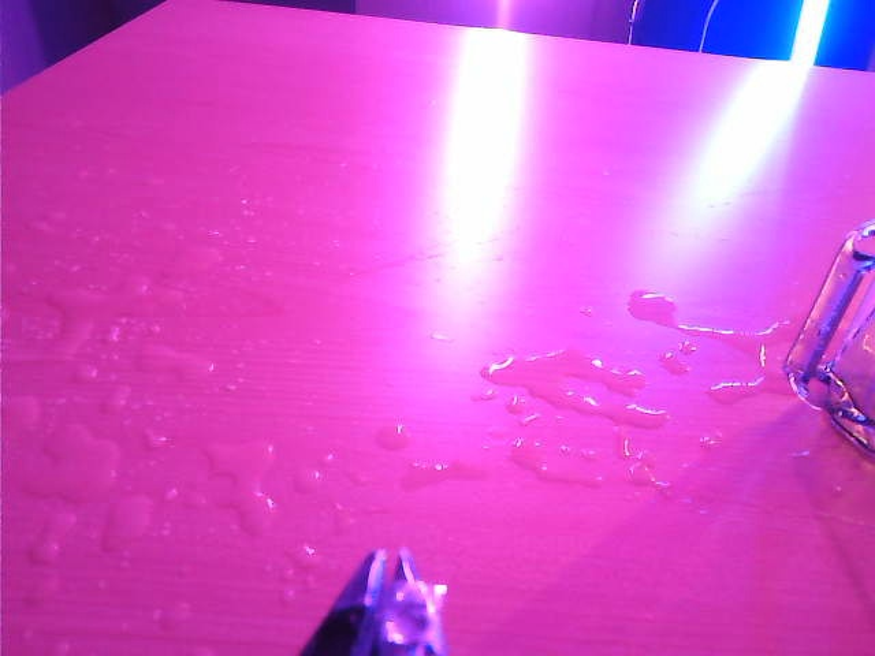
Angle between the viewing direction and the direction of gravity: 51 degrees
